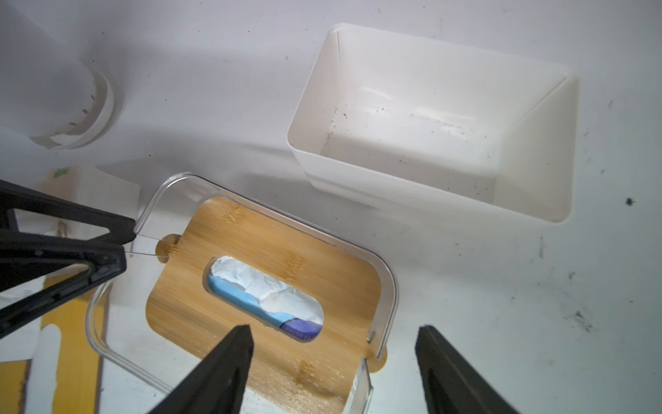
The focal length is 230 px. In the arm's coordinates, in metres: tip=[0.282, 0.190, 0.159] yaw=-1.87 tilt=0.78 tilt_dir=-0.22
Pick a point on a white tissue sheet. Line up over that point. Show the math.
White tissue sheet: at (279, 298)
Where the gripper would land: (340, 313)
Gap right in the image ≈ -0.049 m
Gap up in the image ≈ 0.010 m
Image right, in the arm's axes = (cos(yaw), sin(yaw)) = (cos(-1.87), sin(-1.87)) = (-0.295, -0.956)
Image up, in the arm's axes = (-sin(yaw), cos(yaw)) = (0.956, -0.295)
Move = gap right × image right + gap up × image up = -0.049 × (-0.295, -0.956) + 0.010 × (0.956, -0.295) = (0.024, 0.044) m
Goal = tip + move = (0.282, 0.190) + (0.024, 0.044) = (0.306, 0.234) m
Length of the move = √(0.024² + 0.044²) = 0.050 m
Already lined up (within 0.02 m)? 0.050 ≥ 0.02, so no
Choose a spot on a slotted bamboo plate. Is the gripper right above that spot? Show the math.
Slotted bamboo plate: at (300, 374)
Where the gripper would land: (340, 313)
Gap right in the image ≈ -0.028 m
Gap up in the image ≈ -0.037 m
Image right, in the arm's axes = (cos(yaw), sin(yaw)) = (cos(-1.87), sin(-1.87)) = (-0.295, -0.956)
Image up, in the arm's axes = (-sin(yaw), cos(yaw)) = (0.956, -0.295)
Move = gap right × image right + gap up × image up = -0.028 × (-0.295, -0.956) + (-0.037) × (0.956, -0.295) = (-0.027, 0.038) m
Goal = tip + move = (0.282, 0.190) + (-0.027, 0.038) = (0.255, 0.228) m
Length of the move = √((-0.027)² + 0.038²) = 0.047 m
Lined up (within 0.02 m)? 0.047 ≥ 0.02, so no
